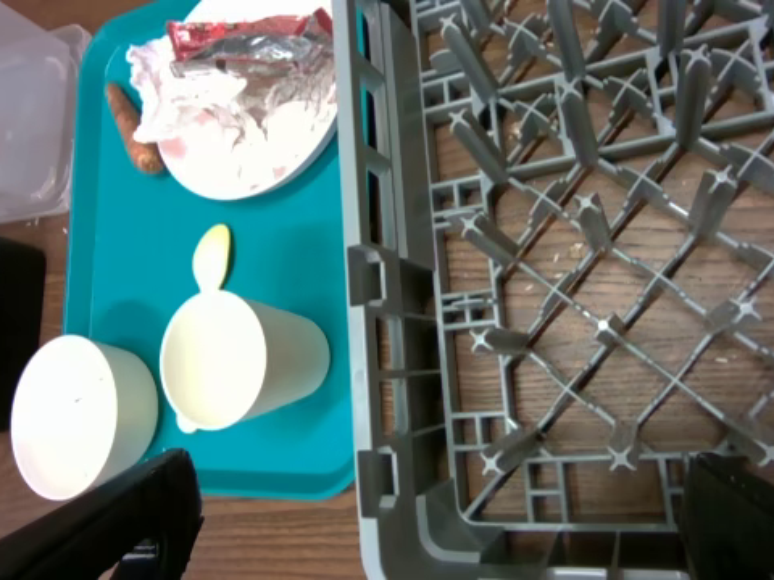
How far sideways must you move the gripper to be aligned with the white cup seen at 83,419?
28.8 centimeters left, roughly.
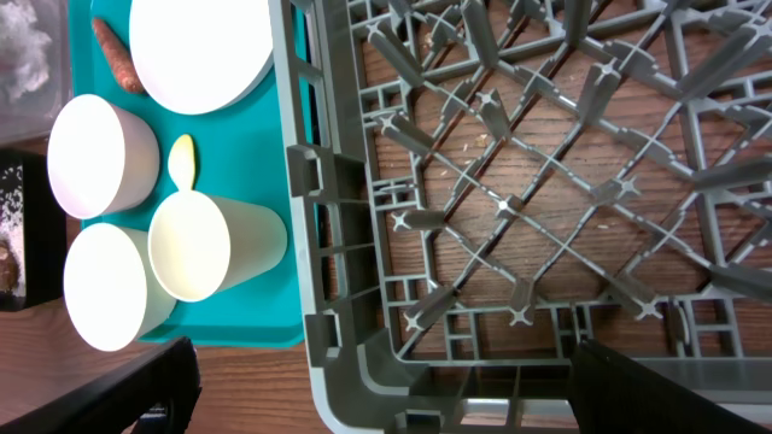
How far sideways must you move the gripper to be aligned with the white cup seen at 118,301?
26.5 centimeters left, roughly.
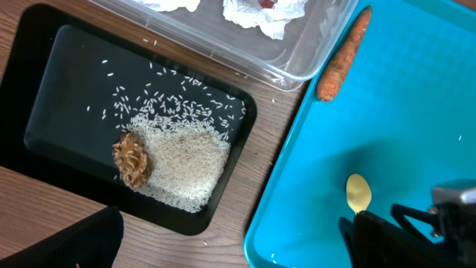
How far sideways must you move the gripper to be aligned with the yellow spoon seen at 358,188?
16.4 centimeters right, roughly.
